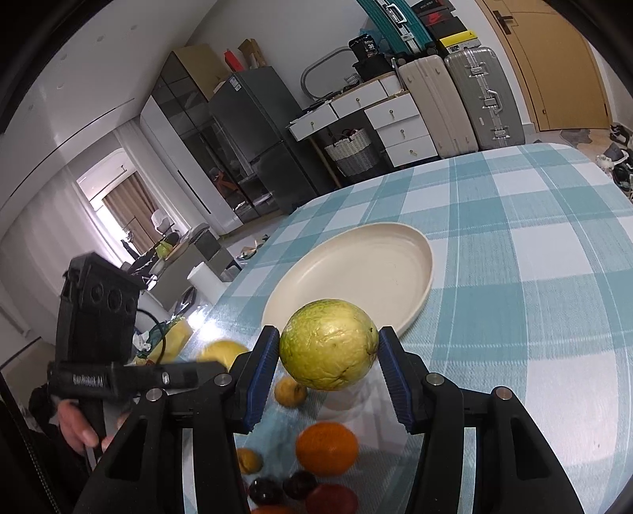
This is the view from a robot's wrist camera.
The segment joining the surface at column 173, row 173 and the surface at column 369, row 448 has a length of 3.42 metres.
The distance from the camera to the surface at column 405, row 120 comes out to 1.34 metres.
The estimated depth of the surface at column 294, row 173 from the camera is 1.89 metres.
The surface at column 425, row 211 and the surface at column 405, row 120 sit about 1.45 metres from each other.
The surface at column 271, row 112 is at a depth of 1.57 metres.
Looking at the surface at column 173, row 173 and the surface at column 242, row 253, the one further back is the surface at column 173, row 173.
